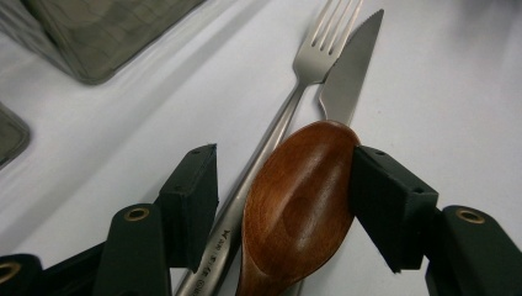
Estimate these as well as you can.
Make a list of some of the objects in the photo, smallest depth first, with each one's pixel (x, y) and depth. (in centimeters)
1. brown wooden spoon: [297, 215], 10.3 cm
2. silver metal knife: [339, 95], 15.3 cm
3. silver metal fork: [324, 43], 17.1 cm

